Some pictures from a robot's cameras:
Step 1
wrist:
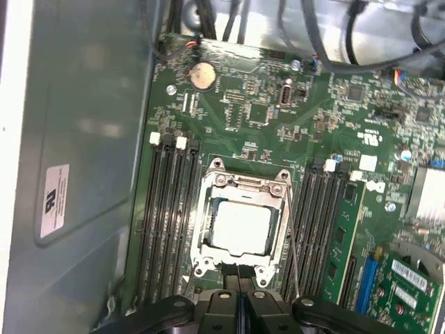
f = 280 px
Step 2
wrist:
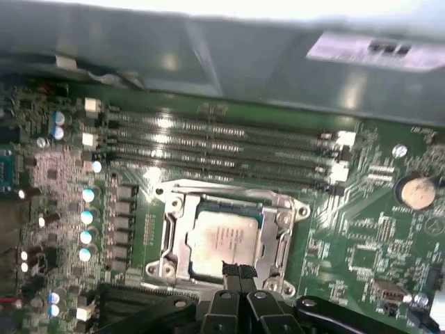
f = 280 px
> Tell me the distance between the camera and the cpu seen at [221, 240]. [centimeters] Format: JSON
{"answer_cm": 17.8}
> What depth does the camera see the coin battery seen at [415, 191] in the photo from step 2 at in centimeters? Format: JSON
{"answer_cm": 16.8}
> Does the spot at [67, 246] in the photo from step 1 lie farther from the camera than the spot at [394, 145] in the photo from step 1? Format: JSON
{"answer": false}
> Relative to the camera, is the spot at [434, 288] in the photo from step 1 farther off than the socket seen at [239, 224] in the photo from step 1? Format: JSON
{"answer": false}
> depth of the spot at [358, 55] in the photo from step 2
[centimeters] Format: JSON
{"answer_cm": 6.5}
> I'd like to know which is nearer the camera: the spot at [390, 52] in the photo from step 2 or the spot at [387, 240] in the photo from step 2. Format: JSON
{"answer": "spot at [390, 52] in the photo from step 2"}
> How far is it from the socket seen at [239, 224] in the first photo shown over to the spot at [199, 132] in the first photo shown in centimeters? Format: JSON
{"answer_cm": 8.3}
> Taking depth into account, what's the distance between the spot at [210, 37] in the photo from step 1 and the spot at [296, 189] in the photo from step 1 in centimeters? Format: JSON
{"answer_cm": 14.6}
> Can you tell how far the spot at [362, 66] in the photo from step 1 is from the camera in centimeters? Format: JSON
{"answer_cm": 21.2}
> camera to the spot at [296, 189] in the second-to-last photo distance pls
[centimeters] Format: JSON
{"answer_cm": 23.0}
